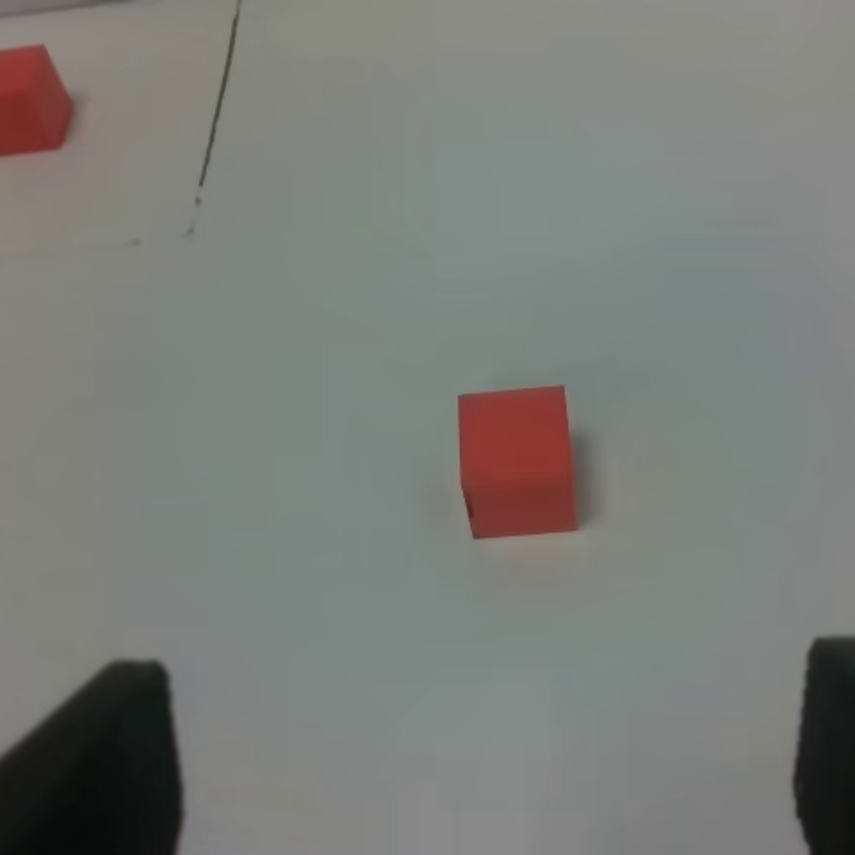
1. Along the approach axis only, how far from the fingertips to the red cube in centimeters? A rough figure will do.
Roughly 23 cm ahead of the tips.
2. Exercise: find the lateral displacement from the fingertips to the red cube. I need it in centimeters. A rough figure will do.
About 3 cm to the right.
